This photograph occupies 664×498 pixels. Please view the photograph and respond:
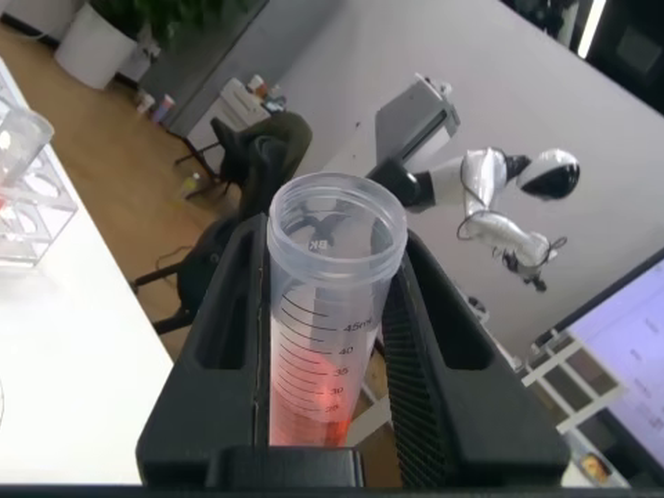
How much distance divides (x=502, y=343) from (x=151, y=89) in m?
2.976

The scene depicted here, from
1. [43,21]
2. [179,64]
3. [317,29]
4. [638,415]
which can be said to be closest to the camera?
[638,415]

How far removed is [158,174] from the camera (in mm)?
2523

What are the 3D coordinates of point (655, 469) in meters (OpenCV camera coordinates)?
(1.545, 1.062, 2.288)

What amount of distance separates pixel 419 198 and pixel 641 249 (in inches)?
59.32

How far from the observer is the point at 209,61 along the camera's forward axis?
3.050 m

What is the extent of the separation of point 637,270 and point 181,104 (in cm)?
292.6

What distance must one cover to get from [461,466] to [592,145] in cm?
313.8

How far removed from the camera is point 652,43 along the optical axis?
313.1cm

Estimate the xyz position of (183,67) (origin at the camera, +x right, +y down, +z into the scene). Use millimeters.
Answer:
(-1065, -1301, 3125)

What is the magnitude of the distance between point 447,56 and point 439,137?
1450 millimetres

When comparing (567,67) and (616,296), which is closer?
(616,296)

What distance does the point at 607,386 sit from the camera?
5.111ft

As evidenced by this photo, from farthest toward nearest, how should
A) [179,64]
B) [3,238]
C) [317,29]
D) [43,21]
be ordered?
1. [317,29]
2. [179,64]
3. [43,21]
4. [3,238]

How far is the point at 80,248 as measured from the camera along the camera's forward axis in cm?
42.5

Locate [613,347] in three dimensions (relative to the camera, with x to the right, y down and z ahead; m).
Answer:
(1.414, 0.501, 2.391)

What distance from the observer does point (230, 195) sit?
320.4 centimetres

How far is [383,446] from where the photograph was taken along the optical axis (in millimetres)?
2180

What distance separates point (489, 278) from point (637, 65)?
1.752m

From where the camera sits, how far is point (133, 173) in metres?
2.292

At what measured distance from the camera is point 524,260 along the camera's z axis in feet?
4.663

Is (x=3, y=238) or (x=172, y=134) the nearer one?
(x=3, y=238)

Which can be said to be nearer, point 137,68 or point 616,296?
point 616,296
